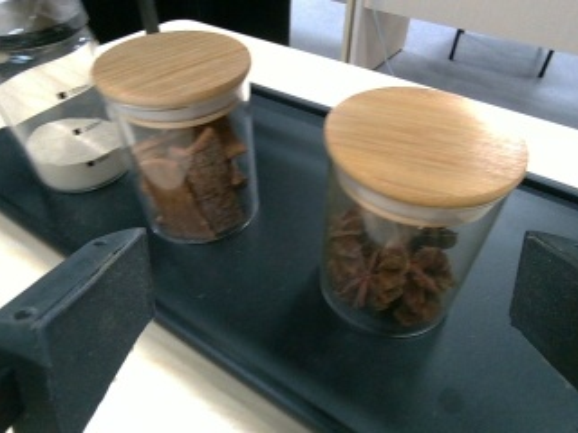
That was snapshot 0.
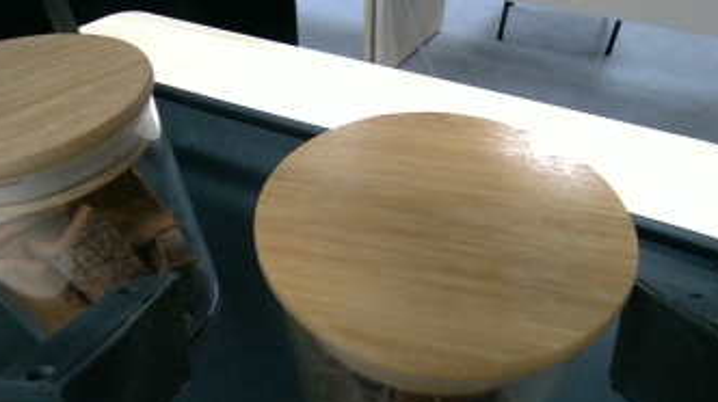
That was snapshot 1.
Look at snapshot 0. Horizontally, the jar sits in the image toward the right.
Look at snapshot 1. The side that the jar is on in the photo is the left.
